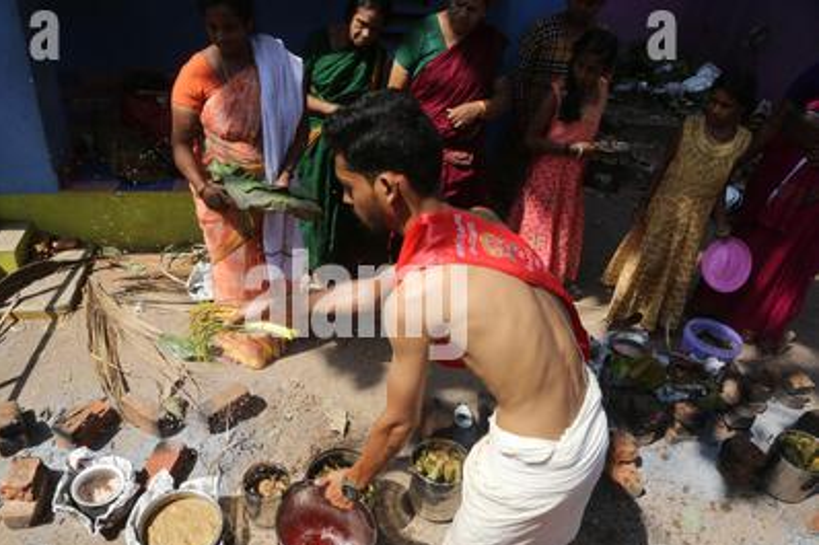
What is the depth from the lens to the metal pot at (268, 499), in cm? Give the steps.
Edges: (266, 462), (266, 528)
True size across the line of sight ≈ 34.3 cm
Size in pixels = 528 − 462 = 66 px
Focal length ≈ 680 px
Distance from the camera = focal length × true size / size in pixels = 680 × 34.3 / 66 = 353.4 cm
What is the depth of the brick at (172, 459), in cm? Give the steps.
Edges: (144, 464), (194, 463)
True size across the line of sight ≈ 27.6 cm
Size in pixels = √((194 − 144)² + (464 − 463)²) = 50 px
Distance from the camera = focal length × true size / size in pixels = 680 × 27.6 / 50 = 375.4 cm
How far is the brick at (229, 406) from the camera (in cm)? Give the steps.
Edges: (202, 423), (249, 390)
True size across the line of sight ≈ 34.1 cm
Size in pixels = √((249 − 202)² + (423 − 390)²) = 57 px
Distance from the camera = focal length × true size / size in pixels = 680 × 34.1 / 57 = 406.8 cm
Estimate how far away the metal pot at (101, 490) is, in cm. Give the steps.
Edges: (69, 487), (125, 487)
True size across the line of sight ≈ 28.5 cm
Size in pixels = 125 − 69 = 56 px
Distance from the camera = focal length × true size / size in pixels = 680 × 28.5 / 56 = 346.1 cm
